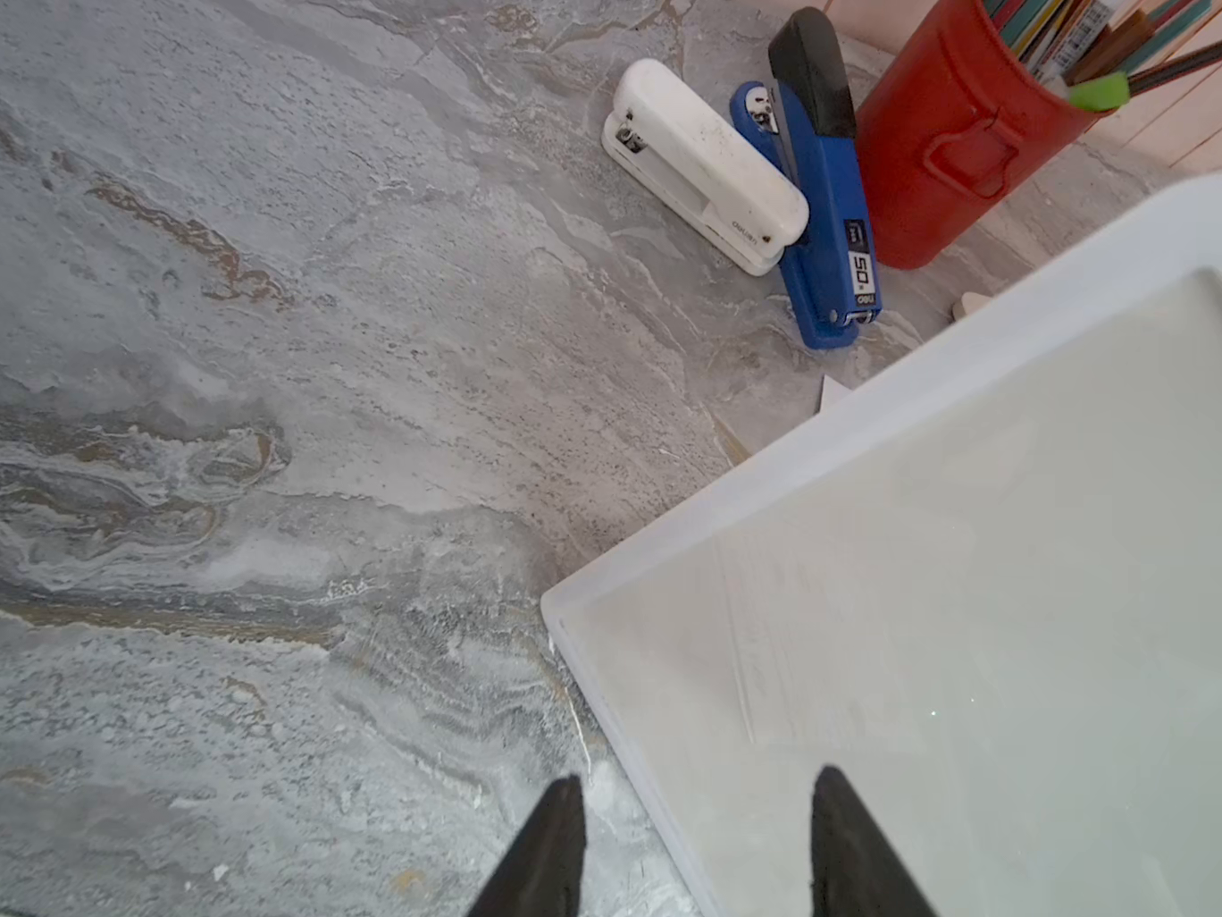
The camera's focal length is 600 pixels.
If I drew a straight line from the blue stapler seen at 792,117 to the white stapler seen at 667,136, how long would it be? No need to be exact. approx. 3 inches
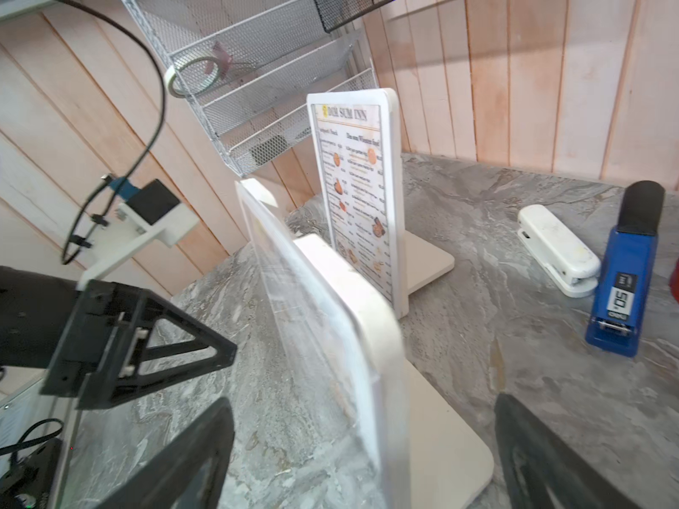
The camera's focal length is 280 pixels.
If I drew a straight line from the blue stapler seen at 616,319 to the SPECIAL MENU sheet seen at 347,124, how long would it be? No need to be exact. approx. 11 inches
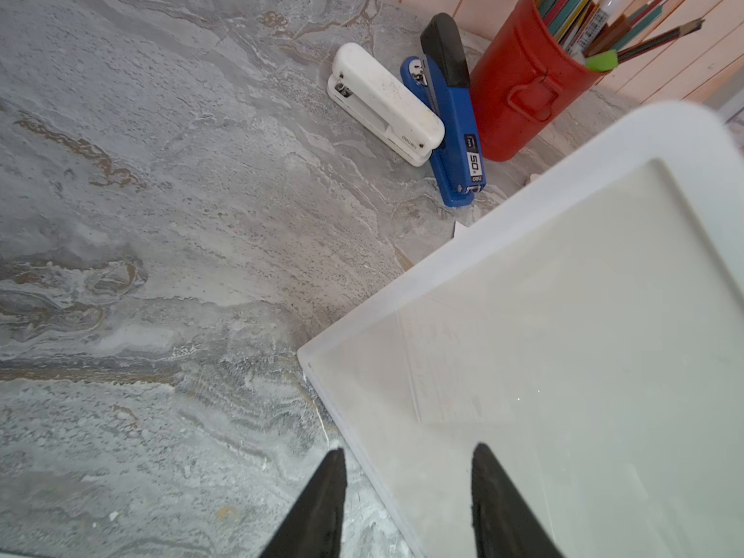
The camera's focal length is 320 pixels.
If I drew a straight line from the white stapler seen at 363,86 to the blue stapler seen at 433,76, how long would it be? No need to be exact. approx. 3 inches
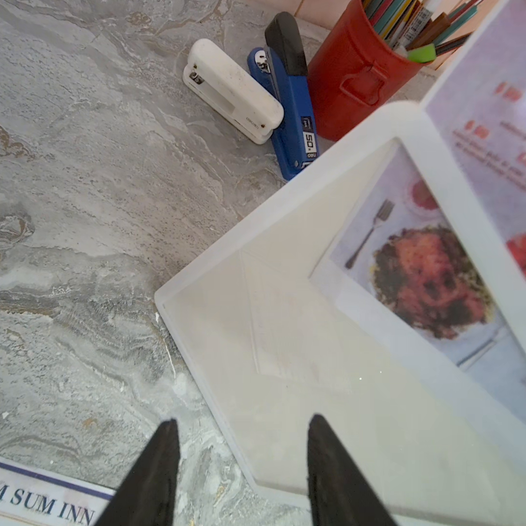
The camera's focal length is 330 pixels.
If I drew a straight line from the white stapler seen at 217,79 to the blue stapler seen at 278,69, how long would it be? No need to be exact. approx. 3 inches
